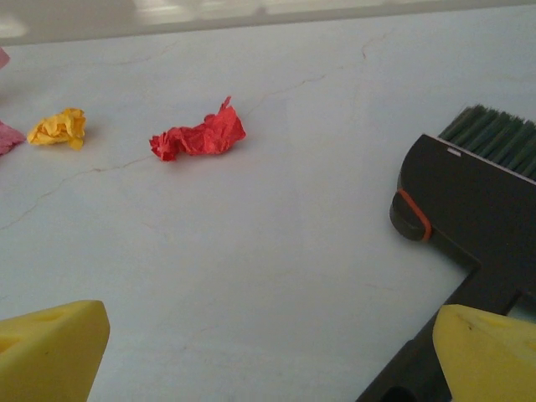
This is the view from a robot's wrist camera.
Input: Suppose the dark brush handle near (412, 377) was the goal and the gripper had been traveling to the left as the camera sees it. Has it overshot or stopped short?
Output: Overshot
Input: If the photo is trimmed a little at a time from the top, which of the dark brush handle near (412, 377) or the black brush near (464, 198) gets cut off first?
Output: The black brush
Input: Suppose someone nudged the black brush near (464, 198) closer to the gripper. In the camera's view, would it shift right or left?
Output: Left
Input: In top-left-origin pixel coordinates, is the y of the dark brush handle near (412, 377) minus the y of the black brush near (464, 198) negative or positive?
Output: Positive
